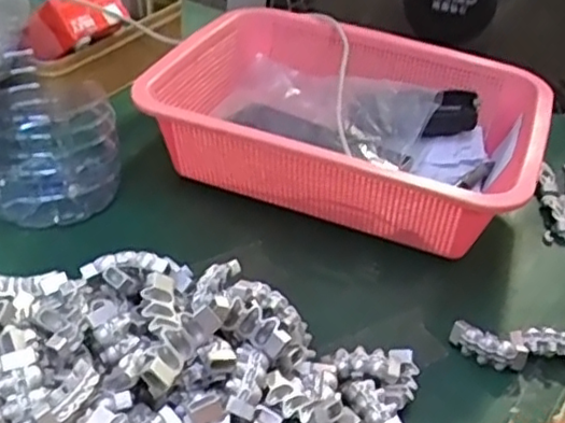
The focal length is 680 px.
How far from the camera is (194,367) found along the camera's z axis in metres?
0.345

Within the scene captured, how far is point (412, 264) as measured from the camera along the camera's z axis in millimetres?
499

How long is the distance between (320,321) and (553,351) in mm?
154

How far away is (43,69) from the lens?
58.9 cm

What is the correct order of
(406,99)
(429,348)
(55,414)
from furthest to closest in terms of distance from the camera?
(406,99)
(429,348)
(55,414)

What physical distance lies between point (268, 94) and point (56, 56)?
0.610 feet

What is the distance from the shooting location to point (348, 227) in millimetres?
517

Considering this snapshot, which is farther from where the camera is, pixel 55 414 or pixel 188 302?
pixel 188 302

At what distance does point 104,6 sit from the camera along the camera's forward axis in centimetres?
60.1

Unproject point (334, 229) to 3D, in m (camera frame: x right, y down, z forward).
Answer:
(0.040, 0.014, 0.520)

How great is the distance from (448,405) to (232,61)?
14.65 inches

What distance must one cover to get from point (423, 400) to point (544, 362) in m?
0.096

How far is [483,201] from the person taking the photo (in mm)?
437

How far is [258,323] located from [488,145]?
33.7 centimetres

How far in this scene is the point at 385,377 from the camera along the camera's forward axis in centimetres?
40.0

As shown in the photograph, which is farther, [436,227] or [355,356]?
[436,227]

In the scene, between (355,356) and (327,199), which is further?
(327,199)

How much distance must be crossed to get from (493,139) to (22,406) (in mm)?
452

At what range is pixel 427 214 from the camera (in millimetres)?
468

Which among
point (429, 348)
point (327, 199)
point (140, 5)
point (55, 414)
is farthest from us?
point (140, 5)

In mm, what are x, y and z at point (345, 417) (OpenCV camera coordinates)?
(32, 105, 346)

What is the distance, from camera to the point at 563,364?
0.434 metres

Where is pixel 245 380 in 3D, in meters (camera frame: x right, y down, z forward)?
(-0.019, 0.086, 0.346)
